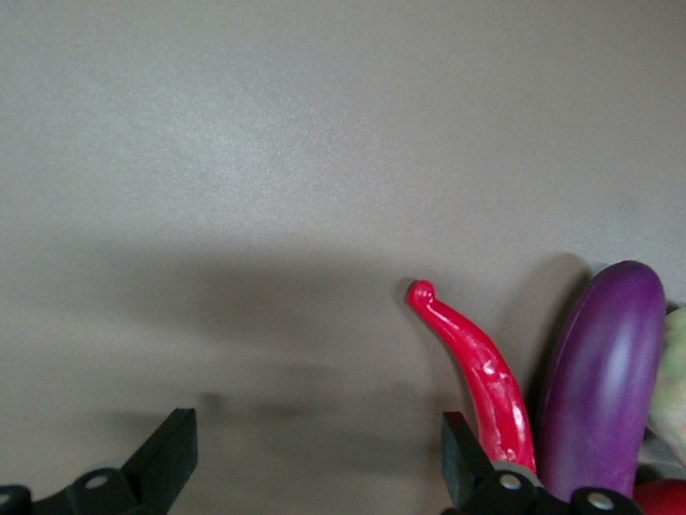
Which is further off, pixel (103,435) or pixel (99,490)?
pixel (103,435)
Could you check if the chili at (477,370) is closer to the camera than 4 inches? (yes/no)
no
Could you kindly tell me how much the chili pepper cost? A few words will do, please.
Sorry, the photo can't show that.
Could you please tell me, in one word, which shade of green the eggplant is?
Purple
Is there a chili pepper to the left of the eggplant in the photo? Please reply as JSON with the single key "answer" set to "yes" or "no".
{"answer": "yes"}
